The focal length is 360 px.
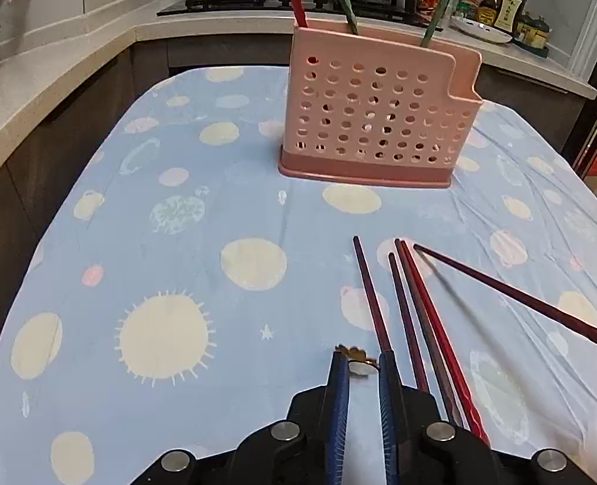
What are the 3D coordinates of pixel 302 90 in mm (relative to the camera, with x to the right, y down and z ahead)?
(0, -130, 291)

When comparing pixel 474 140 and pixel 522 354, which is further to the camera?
pixel 474 140

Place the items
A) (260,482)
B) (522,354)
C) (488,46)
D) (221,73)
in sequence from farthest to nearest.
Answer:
(488,46), (221,73), (522,354), (260,482)

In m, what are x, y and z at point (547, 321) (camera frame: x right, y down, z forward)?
(0.202, 0.064, 0.240)

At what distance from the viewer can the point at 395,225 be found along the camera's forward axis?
1.011ft

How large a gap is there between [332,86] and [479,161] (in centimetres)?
24.0

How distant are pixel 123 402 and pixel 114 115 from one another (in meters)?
0.702

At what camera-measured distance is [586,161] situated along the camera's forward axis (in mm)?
896

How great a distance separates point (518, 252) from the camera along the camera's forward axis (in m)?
0.297

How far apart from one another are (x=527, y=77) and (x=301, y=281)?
95.5cm

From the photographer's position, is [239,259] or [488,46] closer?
[239,259]

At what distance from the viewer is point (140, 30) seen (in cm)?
68.0

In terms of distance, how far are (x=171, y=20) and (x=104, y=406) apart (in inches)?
31.77

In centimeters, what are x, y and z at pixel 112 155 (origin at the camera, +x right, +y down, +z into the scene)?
(-21.4, -9.9, 36.4)

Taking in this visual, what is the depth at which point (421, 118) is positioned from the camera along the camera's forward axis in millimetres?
303

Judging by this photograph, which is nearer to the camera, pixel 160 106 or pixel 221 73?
pixel 160 106

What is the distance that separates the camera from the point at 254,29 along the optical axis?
0.714 m

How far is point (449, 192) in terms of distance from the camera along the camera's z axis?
35.4 centimetres

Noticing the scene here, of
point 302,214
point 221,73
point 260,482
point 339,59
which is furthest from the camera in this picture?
point 221,73

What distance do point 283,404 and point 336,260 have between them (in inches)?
4.71

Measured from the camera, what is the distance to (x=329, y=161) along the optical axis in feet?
1.114

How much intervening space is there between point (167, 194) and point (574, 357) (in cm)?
38.1

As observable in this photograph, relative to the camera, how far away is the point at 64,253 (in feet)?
0.866
